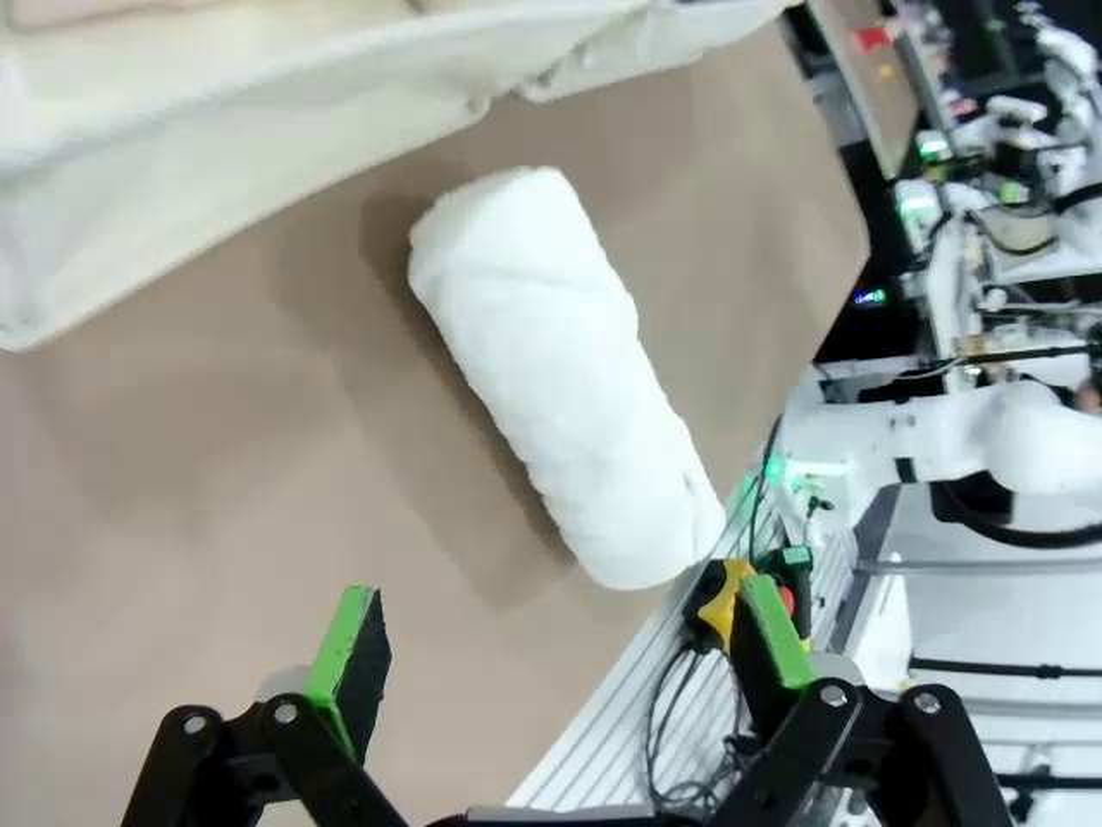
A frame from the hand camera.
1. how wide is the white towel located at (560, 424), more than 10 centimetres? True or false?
False.
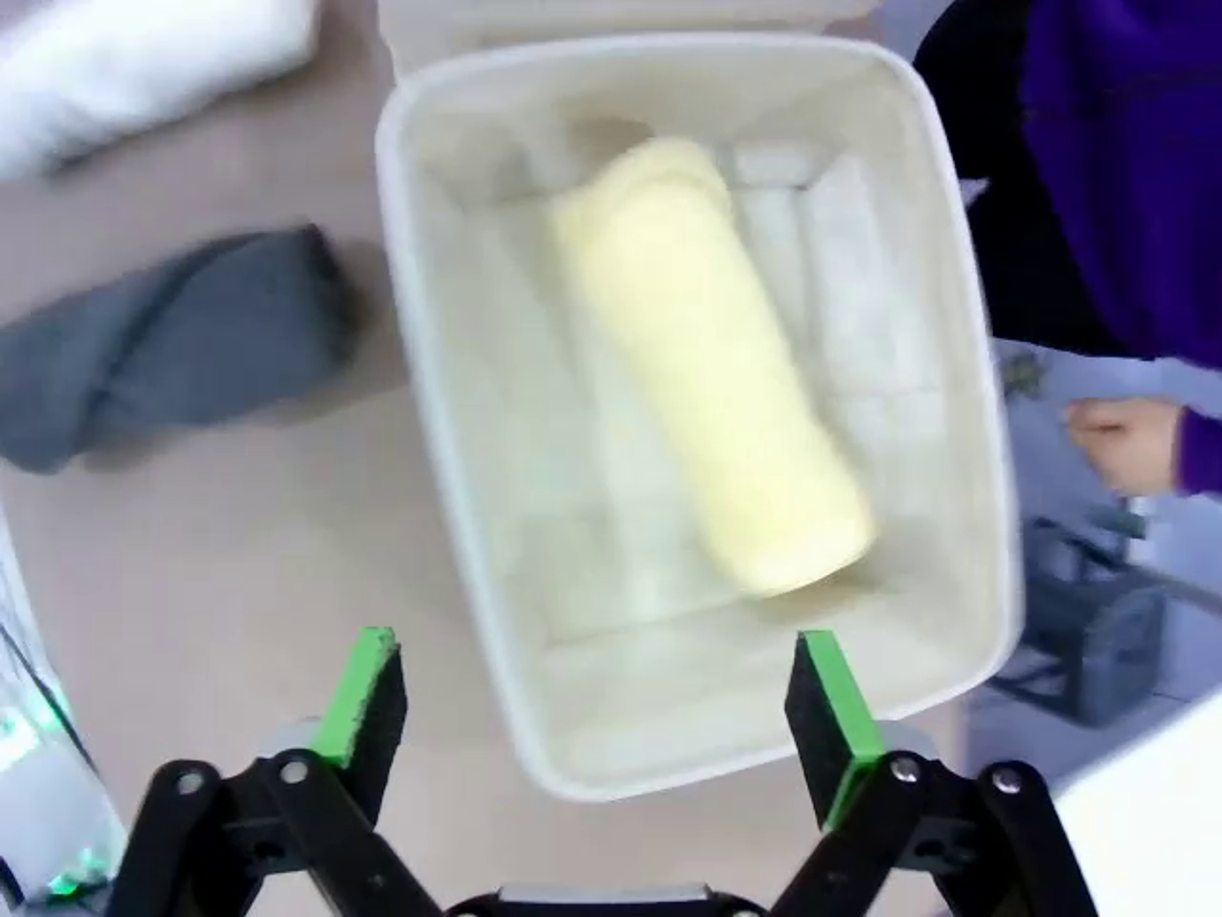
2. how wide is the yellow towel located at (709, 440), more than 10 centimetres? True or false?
False.
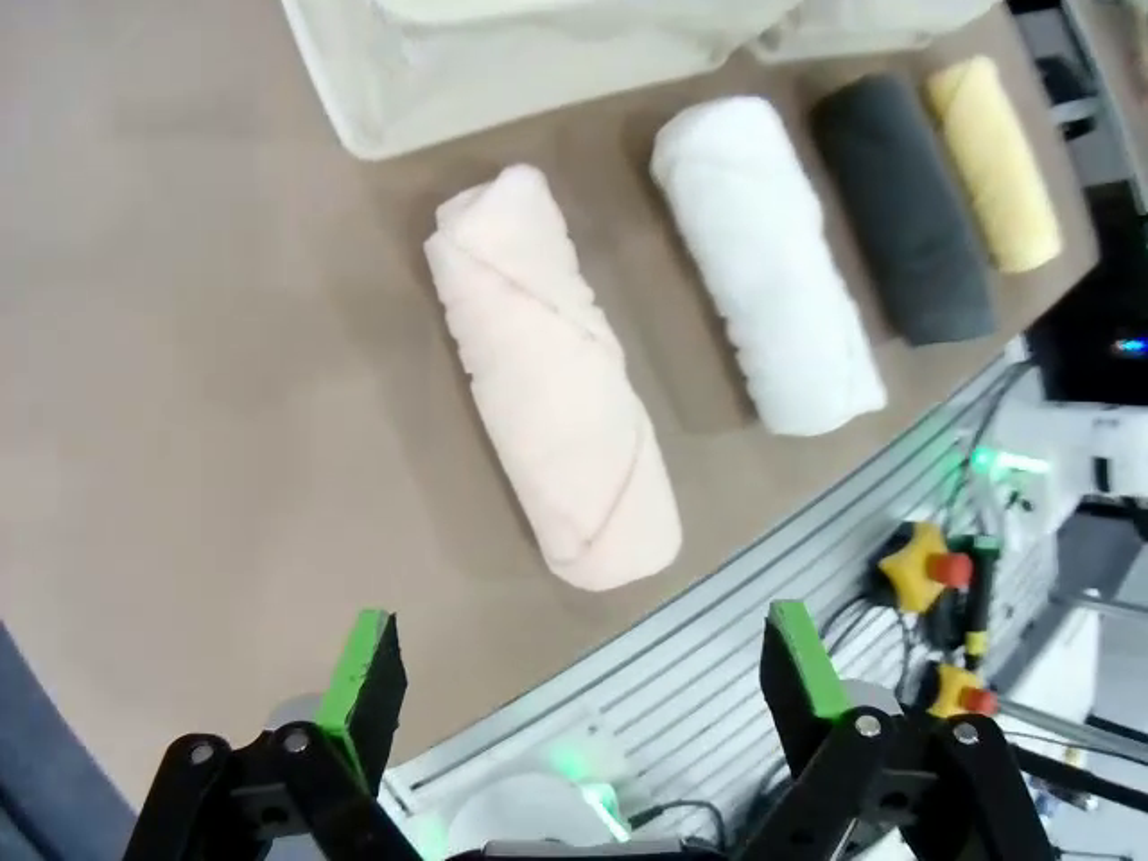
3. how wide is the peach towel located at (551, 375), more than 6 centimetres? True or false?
True.
